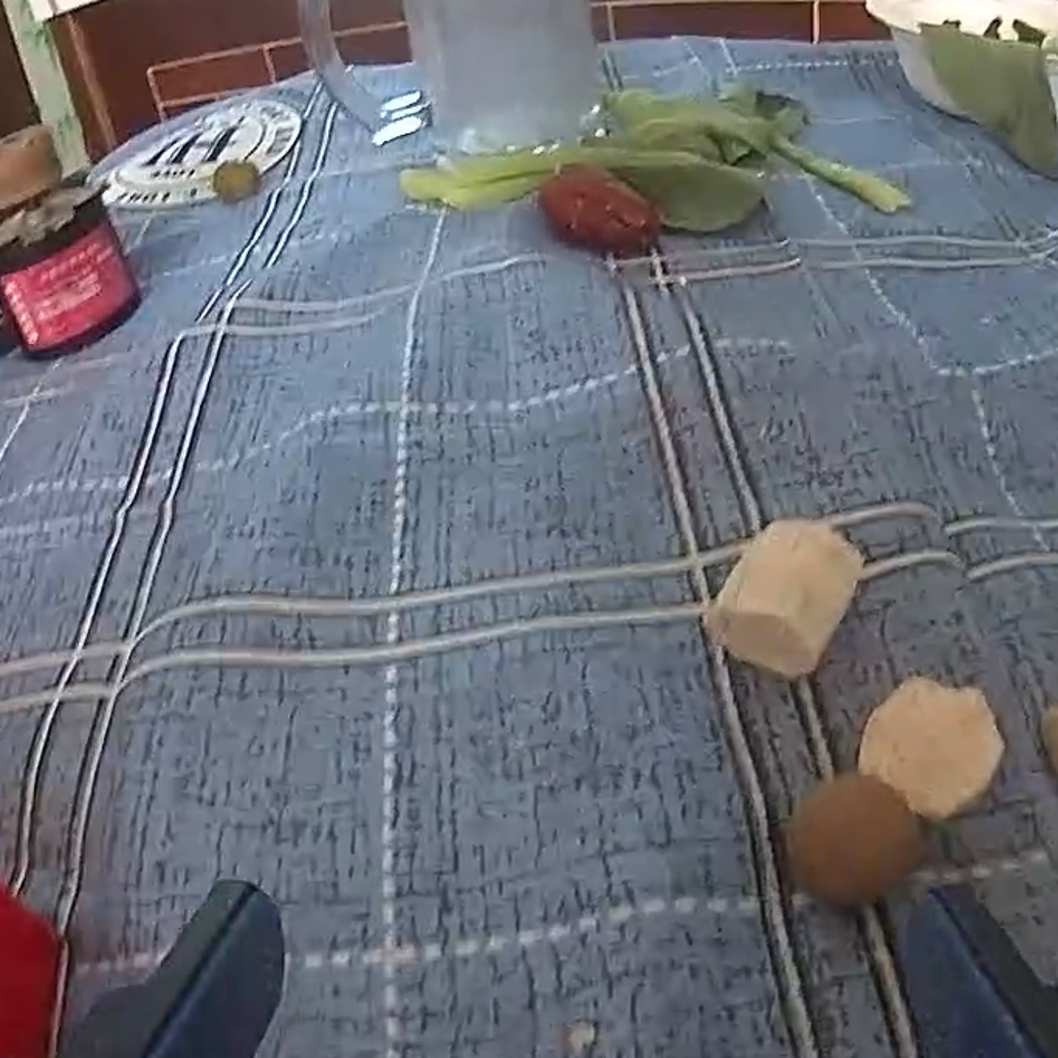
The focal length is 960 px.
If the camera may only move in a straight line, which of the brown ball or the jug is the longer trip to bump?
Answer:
the jug
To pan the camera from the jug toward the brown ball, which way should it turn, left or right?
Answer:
right
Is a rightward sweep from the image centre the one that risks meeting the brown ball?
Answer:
yes
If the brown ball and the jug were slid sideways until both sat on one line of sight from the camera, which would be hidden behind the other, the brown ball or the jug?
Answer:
the jug
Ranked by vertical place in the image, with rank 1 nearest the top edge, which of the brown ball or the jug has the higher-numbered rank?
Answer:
the brown ball
